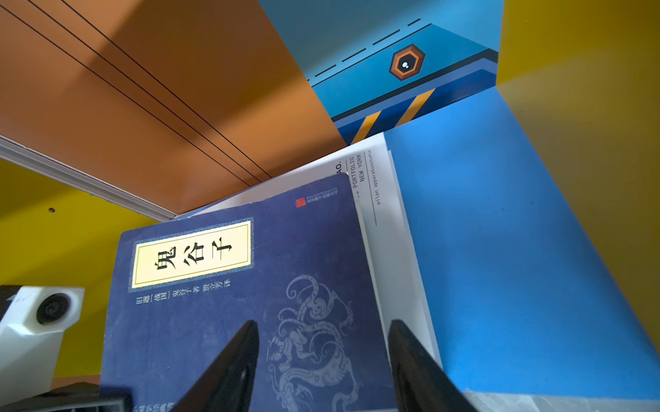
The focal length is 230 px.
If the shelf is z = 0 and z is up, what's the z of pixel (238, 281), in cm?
7.3 cm
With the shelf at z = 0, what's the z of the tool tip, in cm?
9.1 cm
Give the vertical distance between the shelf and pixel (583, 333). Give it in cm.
0.0 cm
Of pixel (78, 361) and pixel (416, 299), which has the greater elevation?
pixel (78, 361)
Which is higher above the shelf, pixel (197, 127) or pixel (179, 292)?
pixel (179, 292)
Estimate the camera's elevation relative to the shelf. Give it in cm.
18.3 cm
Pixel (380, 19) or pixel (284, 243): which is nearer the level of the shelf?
pixel (380, 19)
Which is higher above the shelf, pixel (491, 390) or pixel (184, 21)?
pixel (184, 21)
